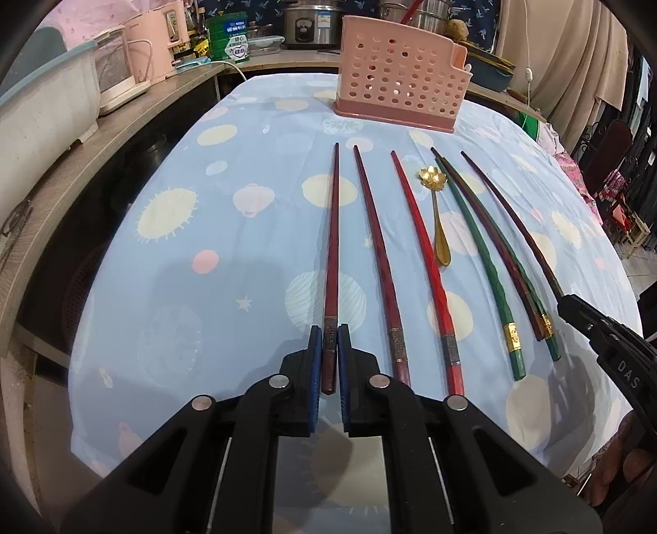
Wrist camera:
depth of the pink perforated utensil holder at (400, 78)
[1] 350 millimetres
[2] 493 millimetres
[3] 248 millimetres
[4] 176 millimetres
3
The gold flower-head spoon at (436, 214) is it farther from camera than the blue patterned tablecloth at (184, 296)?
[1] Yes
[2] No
1
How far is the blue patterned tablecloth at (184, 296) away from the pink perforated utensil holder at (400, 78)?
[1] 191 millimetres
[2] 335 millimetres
2
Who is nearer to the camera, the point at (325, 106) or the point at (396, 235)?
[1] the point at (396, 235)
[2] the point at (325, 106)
1
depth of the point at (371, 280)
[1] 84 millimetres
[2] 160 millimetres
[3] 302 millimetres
2
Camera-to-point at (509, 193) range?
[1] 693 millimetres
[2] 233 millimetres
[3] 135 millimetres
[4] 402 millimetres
2
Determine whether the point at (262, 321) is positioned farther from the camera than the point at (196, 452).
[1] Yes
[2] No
1
